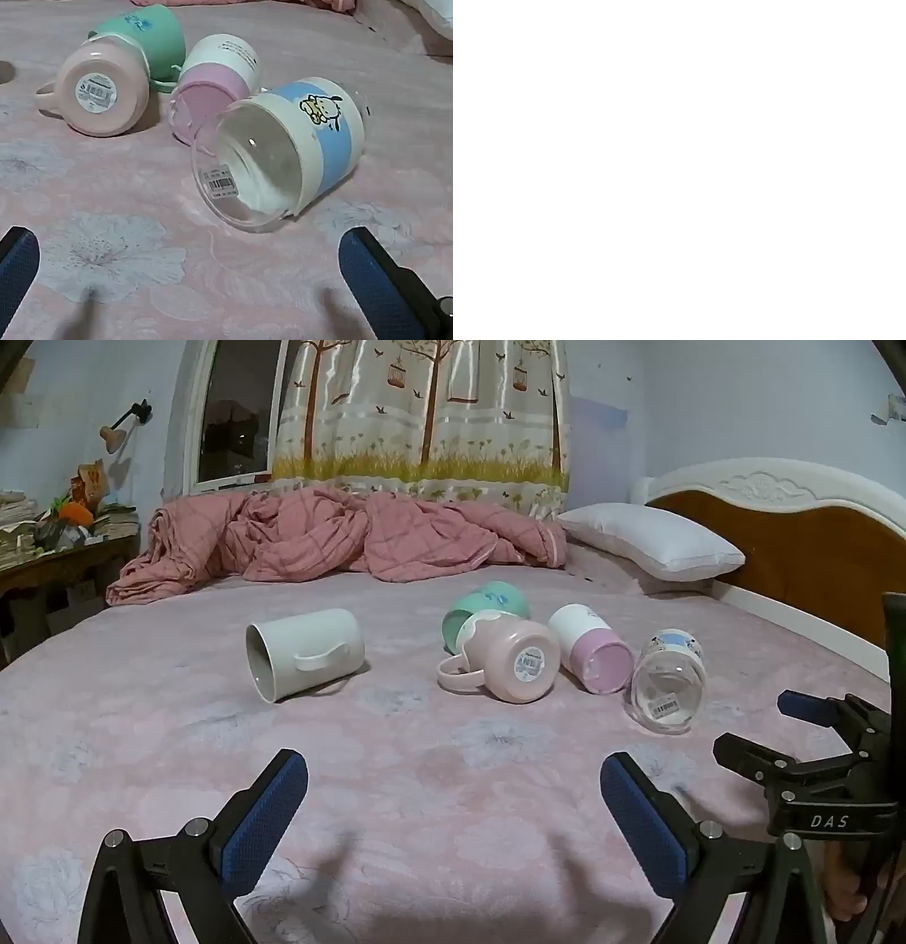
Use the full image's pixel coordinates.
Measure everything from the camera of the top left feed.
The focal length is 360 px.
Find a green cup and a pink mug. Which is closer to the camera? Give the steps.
Green cup: pixel (141, 31), depth: about 37.9 cm
Pink mug: pixel (103, 93), depth: about 29.2 cm
Comparison: 29.2 < 37.9
Answer: pink mug
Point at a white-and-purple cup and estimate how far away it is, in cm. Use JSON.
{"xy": [214, 87], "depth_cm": 27.3}
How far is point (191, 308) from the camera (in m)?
0.15
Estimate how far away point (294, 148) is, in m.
0.20
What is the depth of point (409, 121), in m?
0.37
